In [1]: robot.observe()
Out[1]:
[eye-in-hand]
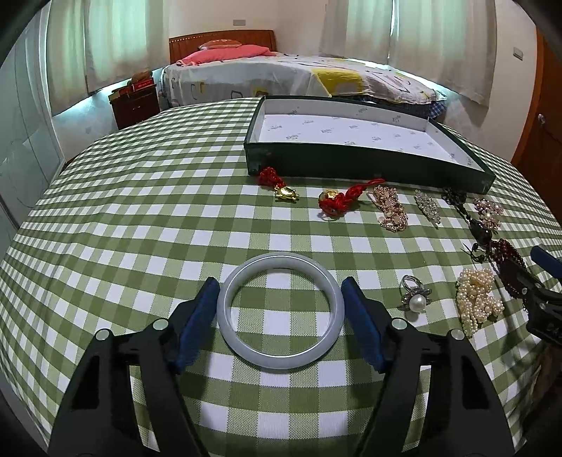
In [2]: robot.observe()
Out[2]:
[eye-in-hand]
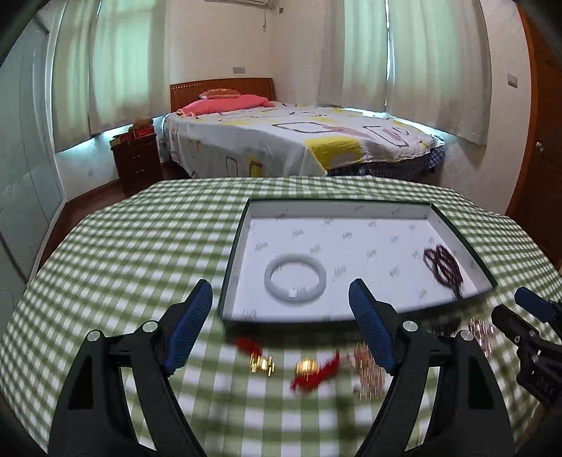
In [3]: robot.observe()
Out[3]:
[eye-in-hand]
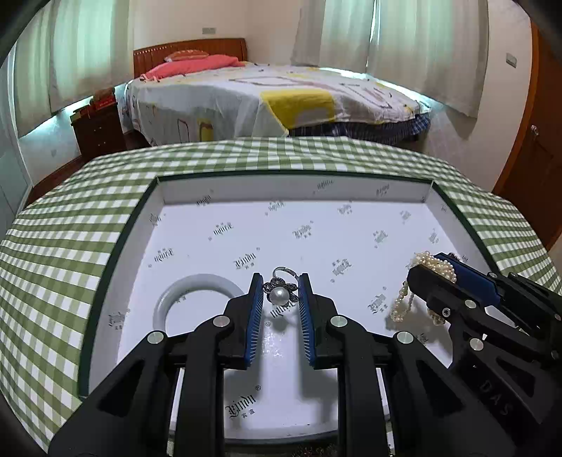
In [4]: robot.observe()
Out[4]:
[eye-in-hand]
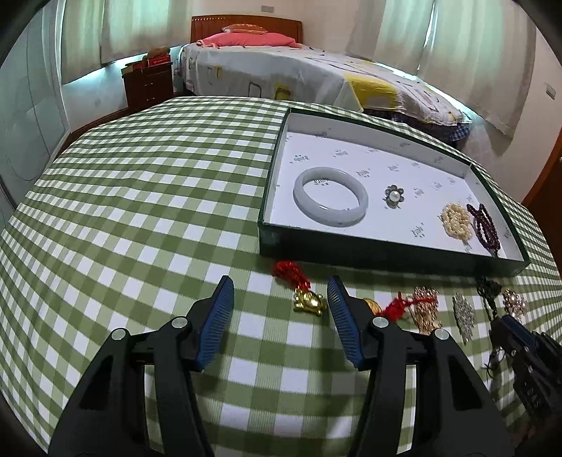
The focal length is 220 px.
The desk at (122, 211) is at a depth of 6.1 in.
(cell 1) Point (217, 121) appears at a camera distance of 12.6 in.
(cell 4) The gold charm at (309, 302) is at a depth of 4.7 in.
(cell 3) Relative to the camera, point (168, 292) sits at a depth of 5.3 in.
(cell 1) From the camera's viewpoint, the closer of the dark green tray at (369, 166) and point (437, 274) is point (437, 274).
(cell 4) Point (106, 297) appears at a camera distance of 4.2 in.
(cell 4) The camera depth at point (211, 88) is 39.3 in.
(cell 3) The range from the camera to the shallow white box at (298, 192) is 8.5 in.
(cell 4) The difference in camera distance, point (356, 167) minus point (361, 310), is 5.6 in.
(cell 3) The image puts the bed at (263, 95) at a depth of 14.1 in.
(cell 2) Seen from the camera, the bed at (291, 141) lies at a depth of 21.0 in.
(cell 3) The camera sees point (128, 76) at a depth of 48.4 in.
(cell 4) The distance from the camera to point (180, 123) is 11.0 in.
